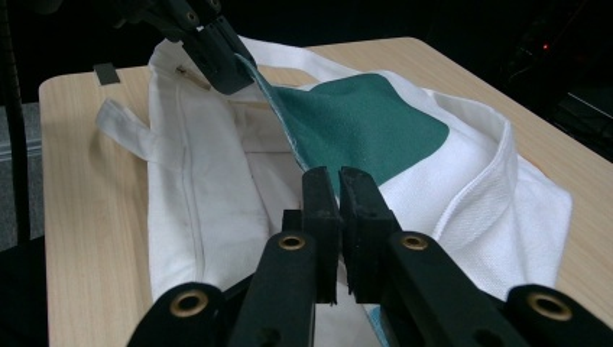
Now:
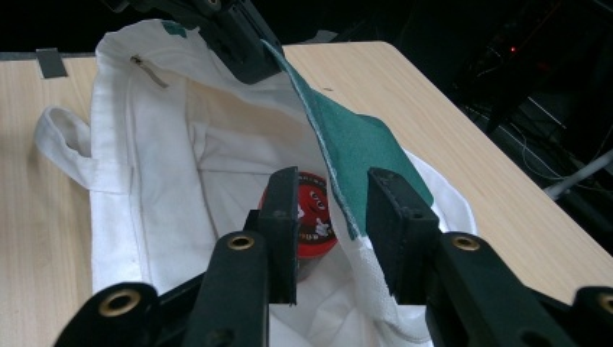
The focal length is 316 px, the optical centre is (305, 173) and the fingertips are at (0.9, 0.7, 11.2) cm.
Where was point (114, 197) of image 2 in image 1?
[169, 170]
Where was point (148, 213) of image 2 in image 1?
[198, 184]
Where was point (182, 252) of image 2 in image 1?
[231, 218]
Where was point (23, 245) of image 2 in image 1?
[87, 219]
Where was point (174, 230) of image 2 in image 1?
[223, 199]
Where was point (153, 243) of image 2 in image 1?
[204, 210]
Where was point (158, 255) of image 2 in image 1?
[208, 220]
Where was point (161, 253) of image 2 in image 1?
[211, 219]
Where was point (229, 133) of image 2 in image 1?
[267, 113]
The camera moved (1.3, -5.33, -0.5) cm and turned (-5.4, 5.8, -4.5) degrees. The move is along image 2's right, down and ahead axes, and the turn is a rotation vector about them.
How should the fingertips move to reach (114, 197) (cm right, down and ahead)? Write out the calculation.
In image 1: (169, 170)
Lens distortion: small
With the camera's turn undone = (169, 170) rotated by (5.4, -5.8, 4.5) degrees = (130, 127)
Disparity in y = 127 - 197 = -70 px
Pixels from centre = 127 - 173 = -46 px
Depth = (focal length · move down - pixels from centre · move ahead) / disparity = (316 · (-5.33) - (-46) · (-0.5)) / (-70) = (-1684.28 - 23) / (-70) = -1707.28 / (-70) = 24.4 cm
Right of the camera = (x - centre x) · depth / focal length = (114 - 305) · 24.4 / 316 = -14.7 cm
Down from the camera = (y - centre y) · depth / focal length = (197 - 173) · 24.4 / 316 = 1.9 cm
Offset = (right, down, depth) - fingertips = (-14.7, 1.9, 24.4) - (0.9, 0.7, 11.2) = (-15.6, 1.2, 13.2) cm
Would the fingertips close on that exact spot? no
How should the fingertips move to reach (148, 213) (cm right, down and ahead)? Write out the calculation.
In image 1: (198, 184)
Lens distortion: small
With the camera's turn undone = (198, 184) rotated by (5.4, -5.8, 4.5) degrees = (161, 144)
Disparity in y = 144 - 213 = -69 px
Pixels from centre = 144 - 173 = -29 px
Depth = (focal length · move down - pixels from centre · move ahead) / disparity = (316 · (-5.33) - (-29) · (-0.5)) / (-69) = (-1684.28 - 14.5) / (-69) = -1698.78 / (-69) = 24.6 cm
Right of the camera = (x - centre x) · depth / focal length = (148 - 305) · 24.6 / 316 = -12.2 cm
Down from the camera = (y - centre y) · depth / focal length = (213 - 173) · 24.6 / 316 = 3.1 cm
Offset = (right, down, depth) - fingertips = (-12.2, 3.1, 24.6) - (0.9, 0.7, 11.2) = (-13.1, 2.4, 13.4) cm
Would the fingertips close on that exact spot? no
